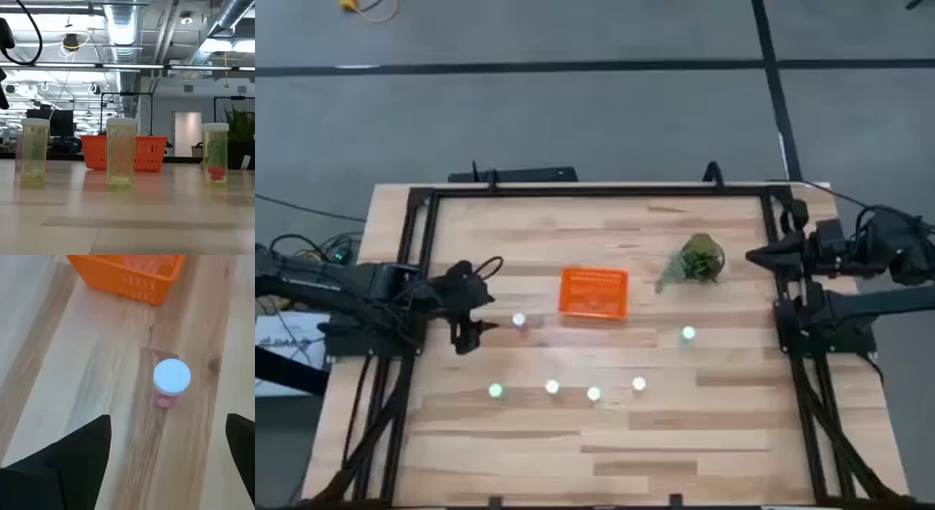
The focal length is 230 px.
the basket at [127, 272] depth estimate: 21.3 cm
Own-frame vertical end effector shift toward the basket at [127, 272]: up
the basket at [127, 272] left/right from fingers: 3.2 cm to the left
